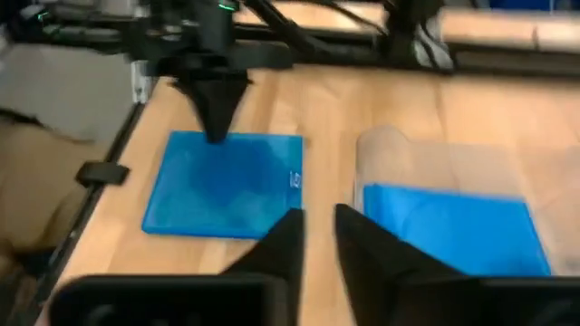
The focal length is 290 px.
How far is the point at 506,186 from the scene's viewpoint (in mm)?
346

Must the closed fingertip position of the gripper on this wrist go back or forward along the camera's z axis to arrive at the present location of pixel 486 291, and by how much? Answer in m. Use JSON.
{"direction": "back", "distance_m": 0.073}

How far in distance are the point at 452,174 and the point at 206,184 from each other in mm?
295

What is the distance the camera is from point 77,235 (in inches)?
12.67

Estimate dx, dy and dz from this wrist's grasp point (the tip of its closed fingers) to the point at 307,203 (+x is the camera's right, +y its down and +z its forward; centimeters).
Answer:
(0.8, 2.6, 23.0)

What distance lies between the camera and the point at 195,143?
0.377m

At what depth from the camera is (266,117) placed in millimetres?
409

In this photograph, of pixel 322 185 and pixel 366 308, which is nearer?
pixel 366 308

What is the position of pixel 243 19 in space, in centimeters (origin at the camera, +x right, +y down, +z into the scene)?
(-8.2, -24.5, 49.8)

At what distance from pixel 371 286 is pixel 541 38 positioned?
59.8 centimetres

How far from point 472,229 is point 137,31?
35.1 cm

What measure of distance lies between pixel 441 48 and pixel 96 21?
56.2 cm

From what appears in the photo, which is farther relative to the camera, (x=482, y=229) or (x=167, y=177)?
(x=167, y=177)

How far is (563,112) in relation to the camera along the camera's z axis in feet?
1.329

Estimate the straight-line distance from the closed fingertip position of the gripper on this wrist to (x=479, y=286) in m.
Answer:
0.073

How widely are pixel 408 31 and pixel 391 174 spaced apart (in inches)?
8.24

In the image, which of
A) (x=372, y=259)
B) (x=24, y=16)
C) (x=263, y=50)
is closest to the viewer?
(x=372, y=259)

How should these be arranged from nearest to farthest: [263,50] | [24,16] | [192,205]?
[263,50] → [192,205] → [24,16]

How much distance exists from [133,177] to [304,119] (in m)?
0.229

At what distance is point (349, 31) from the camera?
1.557ft

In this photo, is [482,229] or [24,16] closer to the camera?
[482,229]

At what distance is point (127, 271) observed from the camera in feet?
0.987

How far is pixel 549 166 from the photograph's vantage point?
360 millimetres

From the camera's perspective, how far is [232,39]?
0.262 meters

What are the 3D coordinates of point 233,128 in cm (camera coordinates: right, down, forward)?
(-7.8, -4.9, 39.9)

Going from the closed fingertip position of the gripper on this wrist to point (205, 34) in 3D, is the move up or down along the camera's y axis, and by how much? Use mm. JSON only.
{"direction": "up", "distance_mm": 128}

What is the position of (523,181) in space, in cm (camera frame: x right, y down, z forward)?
(27.6, 2.0, 34.9)
